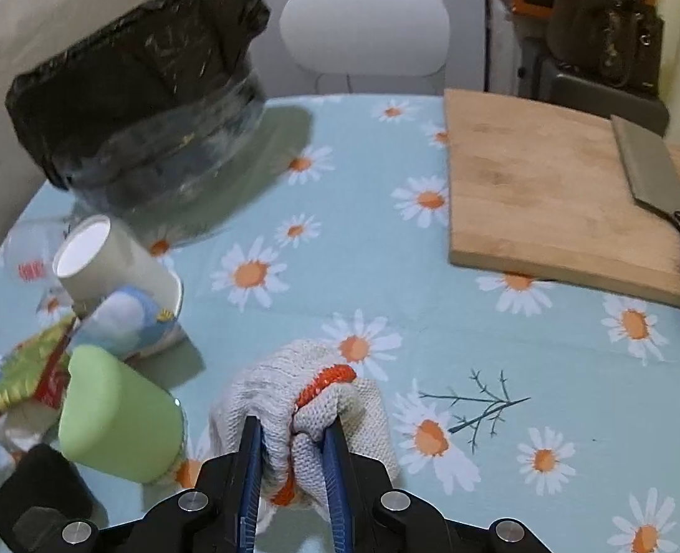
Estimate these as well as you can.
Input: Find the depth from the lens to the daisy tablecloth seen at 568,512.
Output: 16.5 centimetres
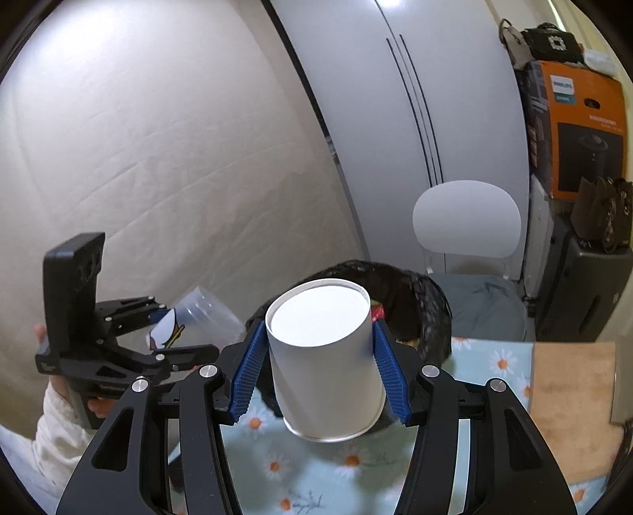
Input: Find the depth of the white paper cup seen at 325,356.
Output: 9.6 centimetres
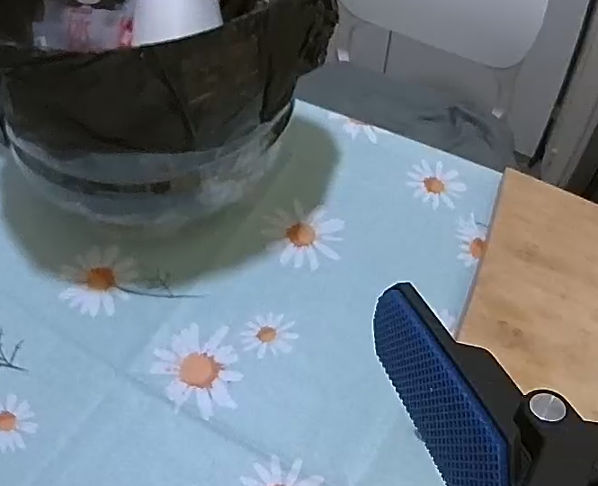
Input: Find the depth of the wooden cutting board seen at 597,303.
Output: 39.4 centimetres
